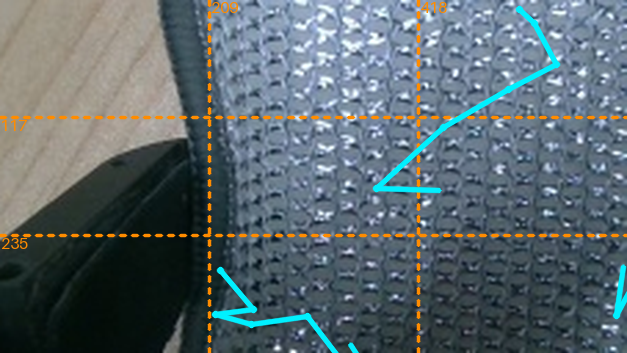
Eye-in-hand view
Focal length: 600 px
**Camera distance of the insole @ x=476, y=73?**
75 mm

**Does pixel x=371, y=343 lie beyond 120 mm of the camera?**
no

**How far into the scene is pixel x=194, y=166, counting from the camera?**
86 mm

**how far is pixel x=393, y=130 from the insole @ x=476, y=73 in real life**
13 mm

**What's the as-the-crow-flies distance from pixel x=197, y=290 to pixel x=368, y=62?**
40 mm

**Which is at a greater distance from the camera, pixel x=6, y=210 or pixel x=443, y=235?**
pixel x=6, y=210

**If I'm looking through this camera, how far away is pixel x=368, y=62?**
76 mm

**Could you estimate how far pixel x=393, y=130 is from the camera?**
77 mm

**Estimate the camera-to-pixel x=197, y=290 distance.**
89 mm

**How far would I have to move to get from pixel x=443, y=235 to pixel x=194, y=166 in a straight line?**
35 mm

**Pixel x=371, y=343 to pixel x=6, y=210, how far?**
71 mm

